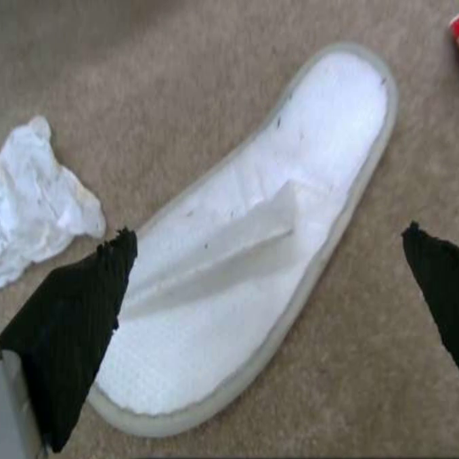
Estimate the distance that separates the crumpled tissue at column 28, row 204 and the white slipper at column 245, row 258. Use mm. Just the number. 174
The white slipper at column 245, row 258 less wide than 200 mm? Yes.
